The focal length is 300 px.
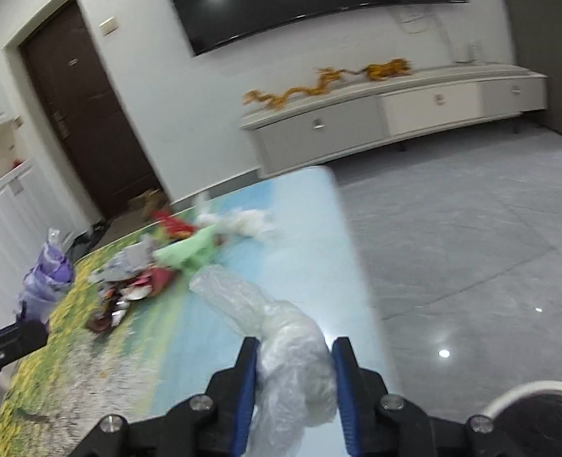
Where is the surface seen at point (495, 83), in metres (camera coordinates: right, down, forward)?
(1.117, -0.827, 1.184)

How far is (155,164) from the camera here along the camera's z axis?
163.2cm

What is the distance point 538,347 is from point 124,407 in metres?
0.795

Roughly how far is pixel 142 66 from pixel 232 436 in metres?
1.723

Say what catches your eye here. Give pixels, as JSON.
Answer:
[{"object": "round bin", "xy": [558, 433]}, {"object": "clear plastic bag", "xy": [292, 354]}]

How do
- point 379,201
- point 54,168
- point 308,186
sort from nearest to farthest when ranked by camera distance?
1. point 308,186
2. point 379,201
3. point 54,168

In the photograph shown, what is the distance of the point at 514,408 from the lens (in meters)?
0.251

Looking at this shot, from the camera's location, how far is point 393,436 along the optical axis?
0.201 ft

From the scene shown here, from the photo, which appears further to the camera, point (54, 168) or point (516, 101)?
point (54, 168)

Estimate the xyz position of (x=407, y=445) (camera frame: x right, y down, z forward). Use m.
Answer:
(0.030, 0.051, 0.053)

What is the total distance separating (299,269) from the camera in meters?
0.287

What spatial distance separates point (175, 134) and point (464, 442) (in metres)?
1.726

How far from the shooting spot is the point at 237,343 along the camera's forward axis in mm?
236

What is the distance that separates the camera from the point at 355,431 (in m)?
0.065

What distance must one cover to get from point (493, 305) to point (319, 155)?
39.15 inches

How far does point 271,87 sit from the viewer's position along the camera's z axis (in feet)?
4.773

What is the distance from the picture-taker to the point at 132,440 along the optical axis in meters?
0.060
